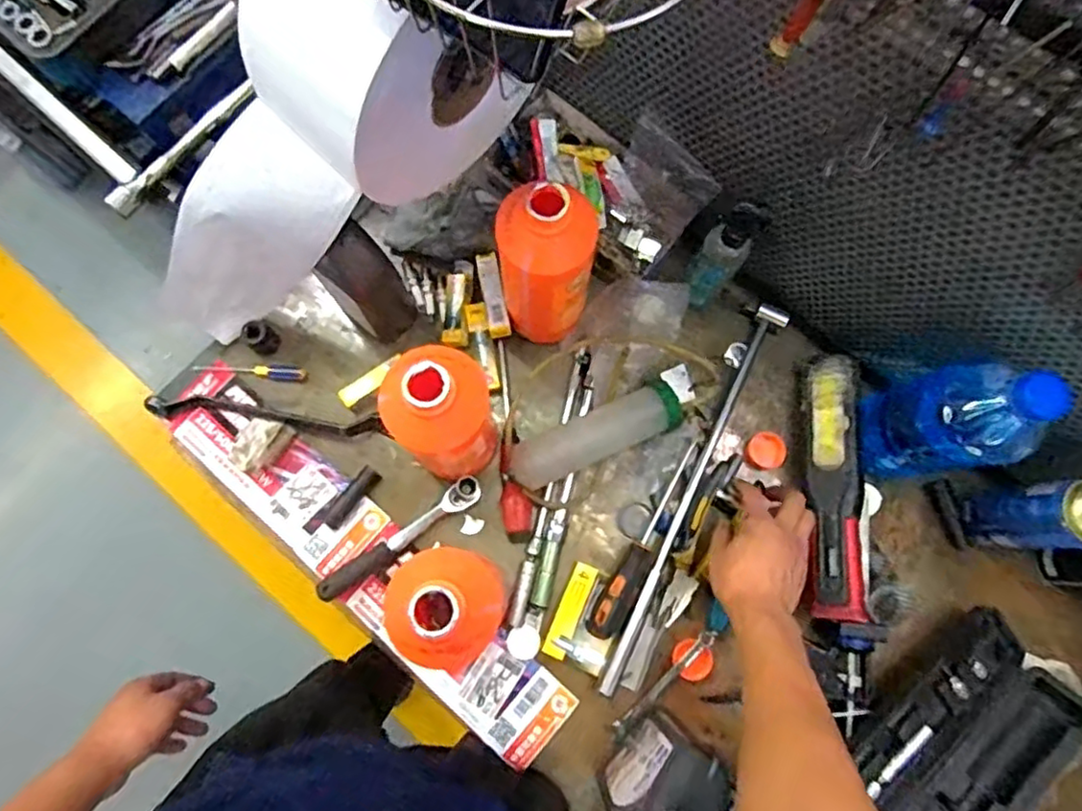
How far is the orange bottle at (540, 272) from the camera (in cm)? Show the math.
Edge pixels: (558, 183), (528, 341)
True size across the view ≈ 16.7 cm
Apparent size = √((558 − 528)² + (341 − 183)²) = 161 px
Focal length ≈ 660 px
Distance = focal length × true size ÷ apparent size = 660 × 16.7 ÷ 161 = 68.5 cm
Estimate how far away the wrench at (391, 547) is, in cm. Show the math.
Edge pixels: (320, 598), (478, 483)
True size across the view ≈ 21.6 cm
Apparent size = √((478 − 320)² + (598 − 483)²) = 195 px
Distance = focal length × true size ÷ apparent size = 660 × 21.6 ÷ 195 = 73.1 cm
